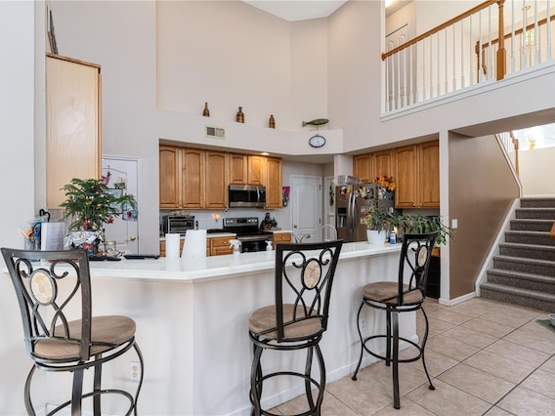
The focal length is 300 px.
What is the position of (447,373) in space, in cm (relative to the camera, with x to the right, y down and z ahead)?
(136, 133, 234)

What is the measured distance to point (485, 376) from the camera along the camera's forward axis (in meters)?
2.30

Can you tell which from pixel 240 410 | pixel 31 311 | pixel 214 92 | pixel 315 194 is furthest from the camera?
pixel 315 194

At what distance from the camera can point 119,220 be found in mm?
4155

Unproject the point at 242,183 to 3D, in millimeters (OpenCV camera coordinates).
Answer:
(-638, -461, 5475)

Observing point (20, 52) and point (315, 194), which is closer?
point (20, 52)

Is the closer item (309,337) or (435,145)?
(309,337)

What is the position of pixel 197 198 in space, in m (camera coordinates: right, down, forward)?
(-1.34, -0.16, 5.01)

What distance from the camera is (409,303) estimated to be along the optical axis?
2.00m

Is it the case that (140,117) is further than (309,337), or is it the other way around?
(140,117)

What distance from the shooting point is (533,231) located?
466 centimetres

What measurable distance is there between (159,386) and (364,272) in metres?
1.67

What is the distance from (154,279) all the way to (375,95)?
182 inches

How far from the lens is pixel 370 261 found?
2498 millimetres

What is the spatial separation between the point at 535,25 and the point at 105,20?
5.41m

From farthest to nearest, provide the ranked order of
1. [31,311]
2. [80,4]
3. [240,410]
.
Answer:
[80,4], [240,410], [31,311]

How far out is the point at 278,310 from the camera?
1446mm

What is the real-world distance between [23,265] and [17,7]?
1563 millimetres

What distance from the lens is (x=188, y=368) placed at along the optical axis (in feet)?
5.46

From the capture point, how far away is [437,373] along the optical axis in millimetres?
2340

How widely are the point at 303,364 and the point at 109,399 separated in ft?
4.05

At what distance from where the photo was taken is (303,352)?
2.11 m

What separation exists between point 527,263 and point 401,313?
3.00m
